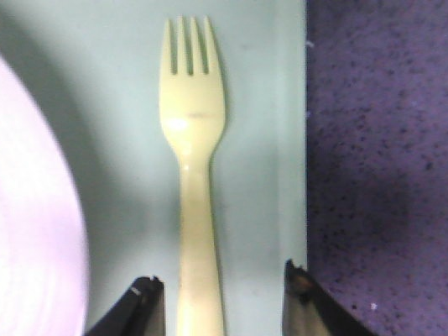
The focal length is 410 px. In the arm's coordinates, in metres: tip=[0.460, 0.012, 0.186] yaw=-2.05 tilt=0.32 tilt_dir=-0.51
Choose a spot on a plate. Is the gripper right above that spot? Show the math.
Plate: at (18, 260)
Where the gripper would land: (221, 262)
Gap right in the picture ≈ -0.083 m
Gap up in the picture ≈ 0.004 m
Picture right, in the arm's axes = (cos(yaw), sin(yaw)) = (cos(-2.05), sin(-2.05)) = (-0.461, -0.887)
Picture up, in the arm's axes = (-sin(yaw), cos(yaw)) = (0.887, -0.461)
Move = gap right × picture right + gap up × picture up = -0.083 × (-0.461, -0.887) + 0.004 × (0.887, -0.461) = (0.042, 0.072) m
New position = tip + move = (0.460, 0.012) + (0.042, 0.072) = (0.502, 0.084) m
Length of the move = √(0.042² + 0.072²) = 0.083 m
Lined up (within 0.02 m)? 0.083 ≥ 0.02, so no
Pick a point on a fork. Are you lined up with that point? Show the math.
Fork: at (191, 91)
Where the gripper would land: (221, 262)
Gap right in the picture ≈ -0.010 m
Gap up in the picture ≈ 0.070 m
Picture right, in the arm's axes = (cos(yaw), sin(yaw)) = (cos(-2.05), sin(-2.05)) = (-0.461, -0.887)
Picture up, in the arm's axes = (-sin(yaw), cos(yaw)) = (0.887, -0.461)
Move = gap right × picture right + gap up × picture up = -0.010 × (-0.461, -0.887) + 0.070 × (0.887, -0.461) = (0.067, -0.023) m
New position = tip + move = (0.460, 0.012) + (0.067, -0.023) = (0.527, -0.011) m
Length of the move = √(0.067² + (-0.023)²) = 0.071 m
Lined up (within 0.02 m)? 0.071 ≥ 0.02, so no
